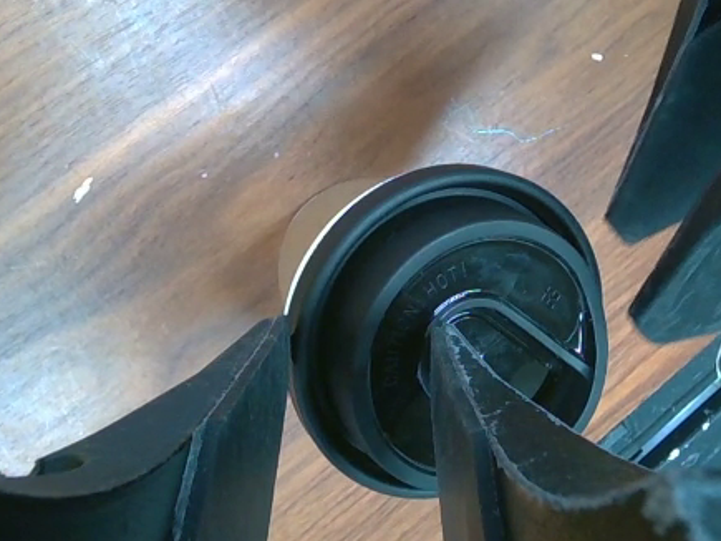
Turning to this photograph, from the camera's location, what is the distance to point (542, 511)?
4.4 centimetres

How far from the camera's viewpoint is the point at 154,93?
0.733 ft

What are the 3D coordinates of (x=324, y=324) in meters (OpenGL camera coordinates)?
(-0.008, -0.012, -0.152)

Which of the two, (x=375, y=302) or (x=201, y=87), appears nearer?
(x=375, y=302)

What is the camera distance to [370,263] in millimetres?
149

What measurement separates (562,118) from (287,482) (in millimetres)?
192

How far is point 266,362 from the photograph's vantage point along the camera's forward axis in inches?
4.72

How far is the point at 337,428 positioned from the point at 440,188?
0.207ft

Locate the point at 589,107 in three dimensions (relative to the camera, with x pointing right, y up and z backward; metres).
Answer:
(0.101, 0.072, -0.277)

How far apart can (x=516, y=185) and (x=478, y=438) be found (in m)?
0.093

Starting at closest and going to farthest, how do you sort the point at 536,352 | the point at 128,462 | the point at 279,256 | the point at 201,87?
the point at 128,462 < the point at 536,352 < the point at 201,87 < the point at 279,256

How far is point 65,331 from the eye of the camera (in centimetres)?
23.2

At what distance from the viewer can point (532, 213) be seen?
0.552 ft

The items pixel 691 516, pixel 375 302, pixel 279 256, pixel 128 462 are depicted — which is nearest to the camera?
pixel 691 516

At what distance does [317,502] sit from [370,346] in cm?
15.4

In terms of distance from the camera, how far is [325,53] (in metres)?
0.238

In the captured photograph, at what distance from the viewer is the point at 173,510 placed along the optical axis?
0.070m

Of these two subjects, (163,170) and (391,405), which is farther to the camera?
(163,170)

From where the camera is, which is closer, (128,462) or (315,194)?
(128,462)

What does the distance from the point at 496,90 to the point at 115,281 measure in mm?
165

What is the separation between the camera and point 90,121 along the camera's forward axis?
0.719 feet

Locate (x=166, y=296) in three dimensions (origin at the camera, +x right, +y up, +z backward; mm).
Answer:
(-70, -9, -239)

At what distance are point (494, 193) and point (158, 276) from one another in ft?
0.432
